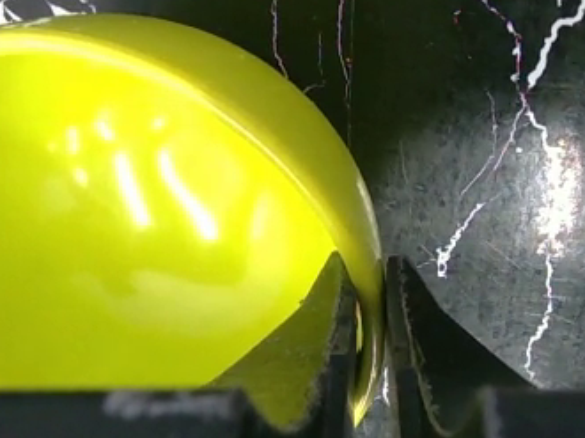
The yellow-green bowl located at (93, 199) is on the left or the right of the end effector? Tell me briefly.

Left, judging by the image.

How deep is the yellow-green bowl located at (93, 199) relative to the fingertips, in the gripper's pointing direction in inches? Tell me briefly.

Roughly 1.1 inches ahead of the tips.

